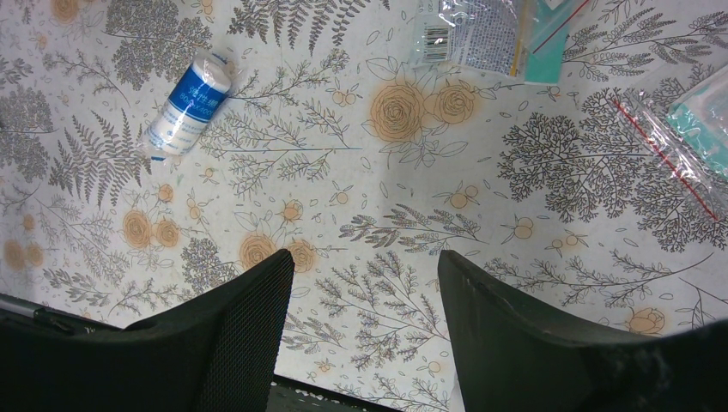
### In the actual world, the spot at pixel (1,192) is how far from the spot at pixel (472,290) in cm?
roughly 58.3 centimeters

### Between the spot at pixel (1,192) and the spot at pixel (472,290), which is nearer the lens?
the spot at pixel (472,290)

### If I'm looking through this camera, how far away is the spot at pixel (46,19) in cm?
roughly 38.1 centimeters

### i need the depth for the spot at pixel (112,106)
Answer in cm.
roughly 36.5 centimeters

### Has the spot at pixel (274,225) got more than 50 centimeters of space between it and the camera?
no

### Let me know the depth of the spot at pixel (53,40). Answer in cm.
roughly 38.1 centimeters

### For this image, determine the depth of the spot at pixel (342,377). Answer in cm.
roughly 31.4 centimeters

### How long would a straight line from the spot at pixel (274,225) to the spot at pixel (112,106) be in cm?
roughly 21.4 centimeters

